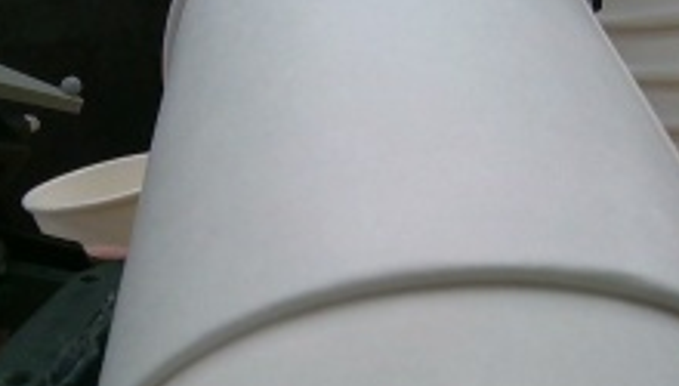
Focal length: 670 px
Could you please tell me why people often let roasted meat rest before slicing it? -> Resting roasted meat helps it keep more of its juices when it is sliced.
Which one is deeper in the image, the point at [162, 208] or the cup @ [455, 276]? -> The point at [162, 208]
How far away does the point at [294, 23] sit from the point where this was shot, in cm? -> Approx. 8.0 centimetres
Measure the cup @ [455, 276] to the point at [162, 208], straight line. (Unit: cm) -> Approx. 3.6 centimetres
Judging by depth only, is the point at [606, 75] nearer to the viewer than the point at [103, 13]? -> Yes
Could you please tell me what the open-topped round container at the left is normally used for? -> A cup-like or bowl-like container such as this is normally used for holding drinks or food.
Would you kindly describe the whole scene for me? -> A large, smooth, pale grey-white curved object fills most of the view, with a raised curved ridge near the bottom. Behind it on the left is a cream-coloured round container with an open top. The background on the left is dark, and some pale folded or ridged material shows at the upper right.
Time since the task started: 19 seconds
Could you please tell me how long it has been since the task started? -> It has been 19 seconds since the task started.
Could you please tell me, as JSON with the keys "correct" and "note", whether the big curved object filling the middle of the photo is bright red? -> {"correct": false, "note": "The big curved object is pale grey-white, not bright red."}
